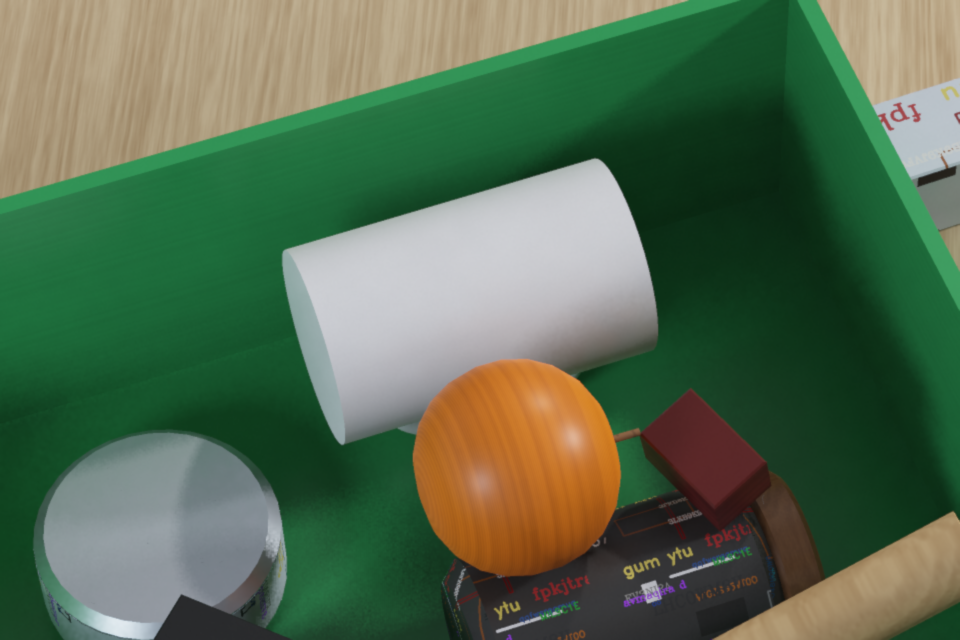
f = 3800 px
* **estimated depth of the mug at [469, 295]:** 127 centimeters
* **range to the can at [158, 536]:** 130 centimeters
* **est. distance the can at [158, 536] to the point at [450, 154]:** 17 centimeters
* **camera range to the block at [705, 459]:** 124 centimeters
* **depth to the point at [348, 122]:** 130 centimeters
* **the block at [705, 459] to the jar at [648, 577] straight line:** 4 centimeters
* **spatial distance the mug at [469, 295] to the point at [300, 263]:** 6 centimeters
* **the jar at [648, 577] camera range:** 124 centimeters
